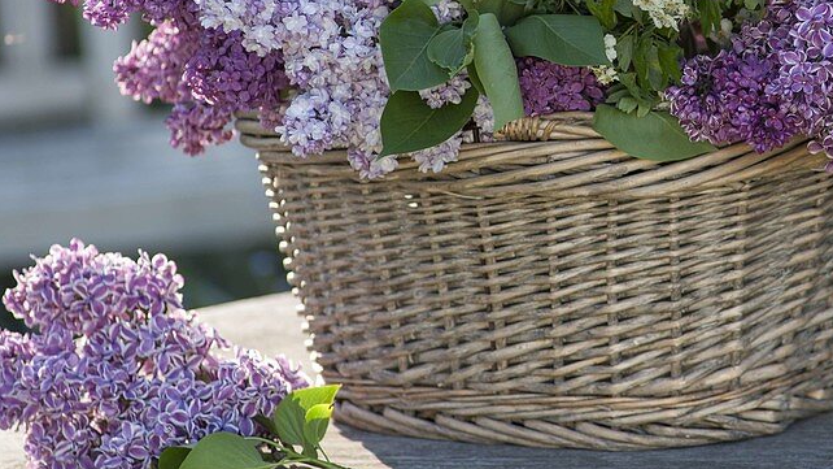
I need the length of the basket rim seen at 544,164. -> Approximately 0.34 m
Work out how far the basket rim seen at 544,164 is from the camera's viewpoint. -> Approximately 1.43 m
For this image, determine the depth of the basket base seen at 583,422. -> Approximately 1.50 m
